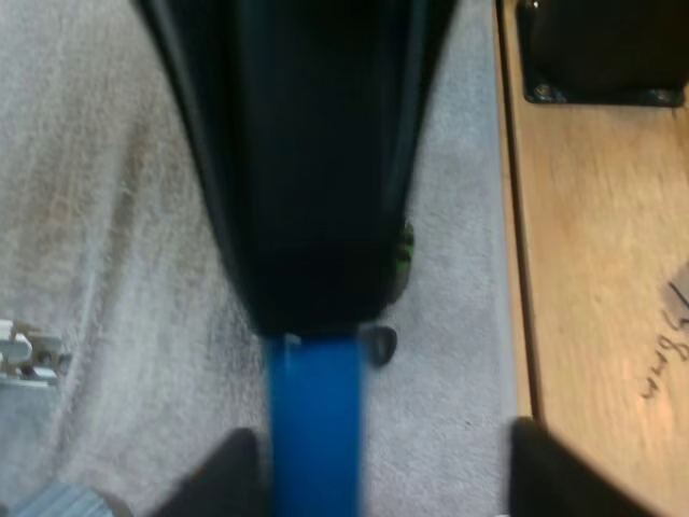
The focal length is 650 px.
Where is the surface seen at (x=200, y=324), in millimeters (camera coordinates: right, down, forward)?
(-77, 26, 321)

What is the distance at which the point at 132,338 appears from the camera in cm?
31.8

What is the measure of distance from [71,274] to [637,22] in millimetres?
314

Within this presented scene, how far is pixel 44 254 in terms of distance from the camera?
1.099 feet

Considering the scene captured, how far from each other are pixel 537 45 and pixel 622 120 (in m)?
0.065

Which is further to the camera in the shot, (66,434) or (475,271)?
(475,271)

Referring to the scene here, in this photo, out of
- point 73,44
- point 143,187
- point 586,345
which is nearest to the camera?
point 586,345

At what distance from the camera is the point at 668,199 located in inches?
14.05

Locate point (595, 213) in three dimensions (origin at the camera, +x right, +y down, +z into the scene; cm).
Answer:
(12.7, -3.0, 35.3)

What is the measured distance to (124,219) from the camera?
344 millimetres

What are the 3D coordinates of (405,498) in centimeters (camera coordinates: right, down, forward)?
(2.1, 10.0, 29.1)

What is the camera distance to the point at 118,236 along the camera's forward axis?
0.340m

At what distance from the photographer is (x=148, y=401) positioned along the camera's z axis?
1.002 ft

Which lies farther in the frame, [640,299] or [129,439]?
[640,299]

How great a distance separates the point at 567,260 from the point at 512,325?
0.048 metres

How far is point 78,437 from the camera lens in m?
0.298

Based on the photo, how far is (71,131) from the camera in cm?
36.7

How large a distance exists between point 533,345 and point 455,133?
12.9 cm

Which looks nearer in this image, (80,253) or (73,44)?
(80,253)

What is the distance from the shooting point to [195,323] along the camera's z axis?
32.2cm

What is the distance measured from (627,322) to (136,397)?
0.785 feet

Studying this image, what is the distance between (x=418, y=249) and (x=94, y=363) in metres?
0.168

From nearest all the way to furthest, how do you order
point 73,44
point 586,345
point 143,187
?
point 586,345 → point 143,187 → point 73,44
